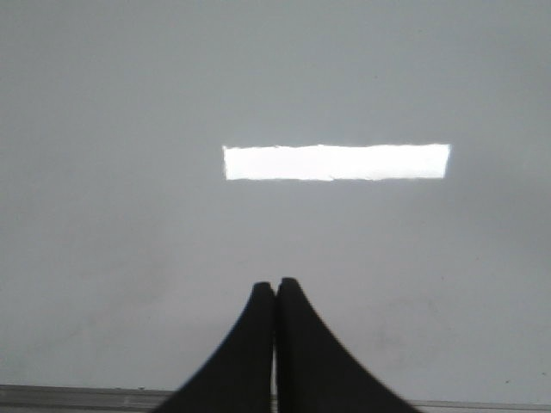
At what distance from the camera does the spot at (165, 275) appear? 0.275 meters.
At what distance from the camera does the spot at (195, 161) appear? 0.301 meters.
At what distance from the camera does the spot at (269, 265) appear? 0.273 meters.
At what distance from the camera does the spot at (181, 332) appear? 0.262 meters.
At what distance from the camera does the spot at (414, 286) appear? 0.264 meters.
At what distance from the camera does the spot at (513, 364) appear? 0.247 meters.
